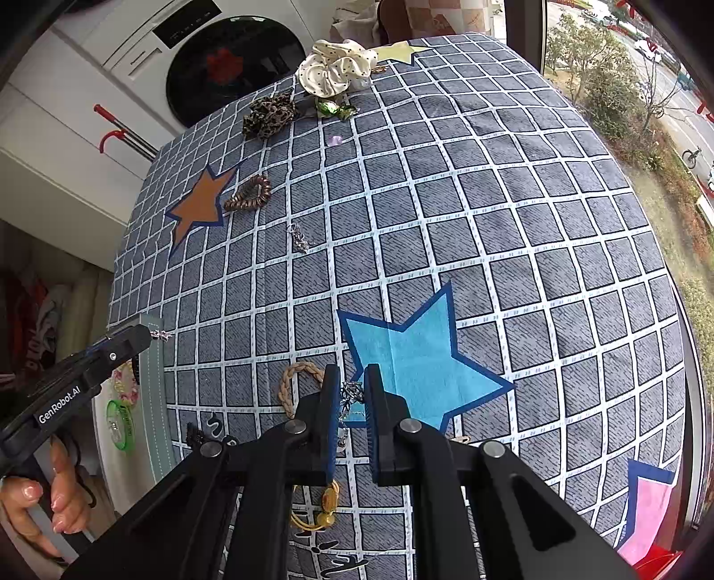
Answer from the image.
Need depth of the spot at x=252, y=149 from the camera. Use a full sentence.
The spot at x=252, y=149 is at a depth of 31.1 centimeters.
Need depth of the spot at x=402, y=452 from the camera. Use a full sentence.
The spot at x=402, y=452 is at a depth of 6.9 centimeters.
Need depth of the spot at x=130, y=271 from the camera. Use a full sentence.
The spot at x=130, y=271 is at a depth of 35.3 centimeters.
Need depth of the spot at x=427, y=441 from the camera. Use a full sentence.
The spot at x=427, y=441 is at a depth of 6.7 centimeters.
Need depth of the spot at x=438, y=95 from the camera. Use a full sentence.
The spot at x=438, y=95 is at a depth of 23.7 centimeters.
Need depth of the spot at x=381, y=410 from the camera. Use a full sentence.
The spot at x=381, y=410 is at a depth of 8.4 centimeters.
